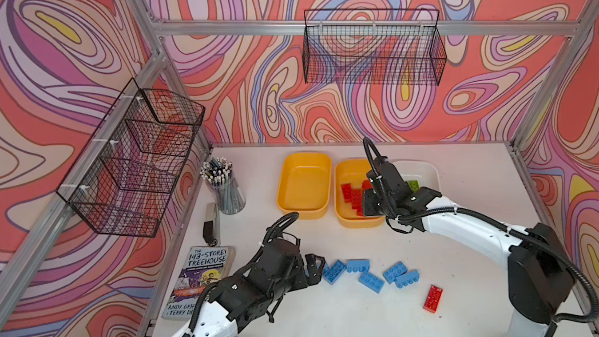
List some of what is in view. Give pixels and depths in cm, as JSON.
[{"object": "cup of pencils", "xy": [217, 174], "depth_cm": 91.5}]
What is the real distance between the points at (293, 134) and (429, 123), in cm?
52.2
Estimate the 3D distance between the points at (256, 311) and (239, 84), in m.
0.792
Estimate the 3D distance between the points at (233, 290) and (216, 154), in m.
0.830
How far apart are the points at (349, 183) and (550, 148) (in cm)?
68.7
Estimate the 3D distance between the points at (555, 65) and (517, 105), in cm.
17.8
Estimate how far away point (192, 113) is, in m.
0.893
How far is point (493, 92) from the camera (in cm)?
113.2
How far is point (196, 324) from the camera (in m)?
0.496
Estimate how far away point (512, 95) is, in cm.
113.7
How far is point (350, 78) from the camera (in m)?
1.096
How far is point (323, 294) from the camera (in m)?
0.885
